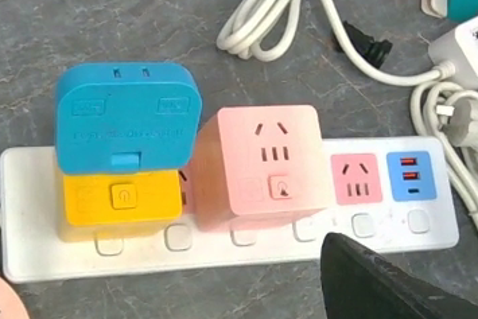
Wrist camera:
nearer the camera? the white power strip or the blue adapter blue adapter
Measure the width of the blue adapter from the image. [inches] 2.5
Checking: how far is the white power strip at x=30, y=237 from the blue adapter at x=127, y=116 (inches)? 4.5
